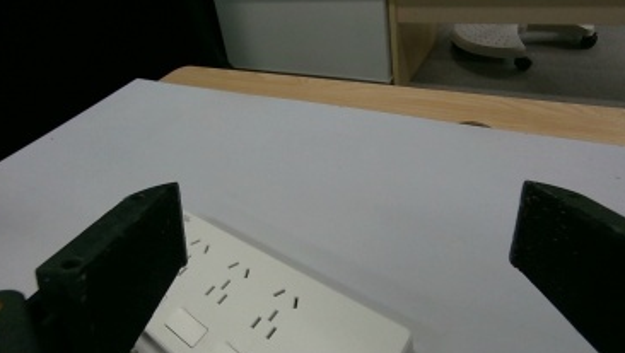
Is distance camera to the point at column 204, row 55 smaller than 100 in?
yes
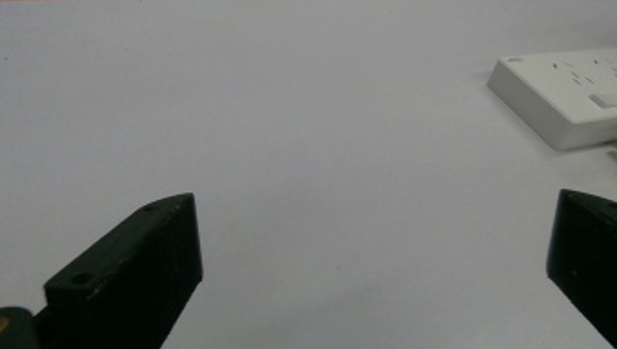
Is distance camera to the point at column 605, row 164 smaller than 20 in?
yes
